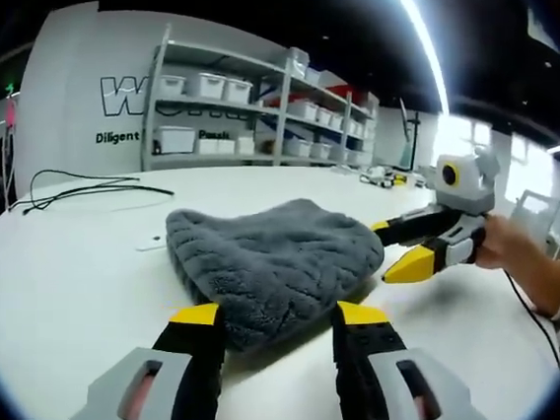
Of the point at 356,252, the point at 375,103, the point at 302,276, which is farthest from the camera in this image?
the point at 375,103

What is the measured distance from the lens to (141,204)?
0.360 metres

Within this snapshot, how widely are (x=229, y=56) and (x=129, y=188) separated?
1.997m

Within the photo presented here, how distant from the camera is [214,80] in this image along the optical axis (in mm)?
1650

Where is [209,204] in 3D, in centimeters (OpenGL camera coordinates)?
(-14.5, 1.1, -41.3)

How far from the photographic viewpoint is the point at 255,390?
0.304ft

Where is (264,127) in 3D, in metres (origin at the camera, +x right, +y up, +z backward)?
(-0.221, 1.200, -2.878)

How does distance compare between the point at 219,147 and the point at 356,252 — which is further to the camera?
the point at 219,147

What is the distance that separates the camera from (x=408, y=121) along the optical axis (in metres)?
1.693

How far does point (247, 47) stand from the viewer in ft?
7.567

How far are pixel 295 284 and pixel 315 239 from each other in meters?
0.062

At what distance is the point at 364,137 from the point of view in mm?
4126

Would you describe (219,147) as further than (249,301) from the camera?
Yes

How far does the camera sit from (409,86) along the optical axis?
3.499m

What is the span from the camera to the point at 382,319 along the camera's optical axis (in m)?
0.083

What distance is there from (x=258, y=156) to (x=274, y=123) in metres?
0.825

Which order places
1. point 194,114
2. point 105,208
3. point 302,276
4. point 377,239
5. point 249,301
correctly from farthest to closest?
point 194,114, point 105,208, point 377,239, point 302,276, point 249,301

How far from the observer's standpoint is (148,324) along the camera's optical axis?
123 mm

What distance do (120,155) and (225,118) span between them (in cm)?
138.6

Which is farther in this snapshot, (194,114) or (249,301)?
(194,114)

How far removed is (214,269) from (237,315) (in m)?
0.035

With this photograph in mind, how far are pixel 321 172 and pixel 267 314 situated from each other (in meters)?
1.099

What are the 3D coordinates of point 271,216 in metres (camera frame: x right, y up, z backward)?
(-0.010, -0.007, -0.242)
